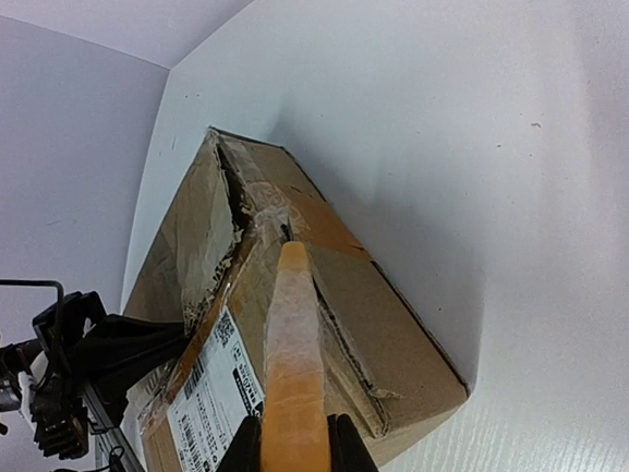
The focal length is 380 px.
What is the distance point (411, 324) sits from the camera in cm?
18.8

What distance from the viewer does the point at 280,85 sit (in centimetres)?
34.2

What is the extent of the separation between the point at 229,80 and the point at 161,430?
39.3 centimetres

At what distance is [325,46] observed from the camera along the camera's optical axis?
0.979 feet

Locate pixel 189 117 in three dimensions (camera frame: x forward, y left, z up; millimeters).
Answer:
(519, 186, 178)

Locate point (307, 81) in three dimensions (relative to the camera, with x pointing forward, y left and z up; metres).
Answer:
(0.308, 0.005, 0.135)

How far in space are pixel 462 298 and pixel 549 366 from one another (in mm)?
57

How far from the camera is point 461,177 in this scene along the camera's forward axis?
7.45 inches

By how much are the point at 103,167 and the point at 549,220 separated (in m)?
0.707

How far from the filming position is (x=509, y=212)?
16.6 cm

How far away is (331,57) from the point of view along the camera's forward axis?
290mm

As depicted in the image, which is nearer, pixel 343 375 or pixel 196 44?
pixel 343 375

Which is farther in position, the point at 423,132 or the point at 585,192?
the point at 423,132

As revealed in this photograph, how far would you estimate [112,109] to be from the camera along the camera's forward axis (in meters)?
0.630

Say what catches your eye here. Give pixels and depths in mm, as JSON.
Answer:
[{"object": "knife", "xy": [291, 348], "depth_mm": 91}]

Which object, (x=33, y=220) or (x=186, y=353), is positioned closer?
(x=186, y=353)

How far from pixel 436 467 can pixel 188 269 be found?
0.199m

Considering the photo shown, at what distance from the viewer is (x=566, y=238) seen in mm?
143
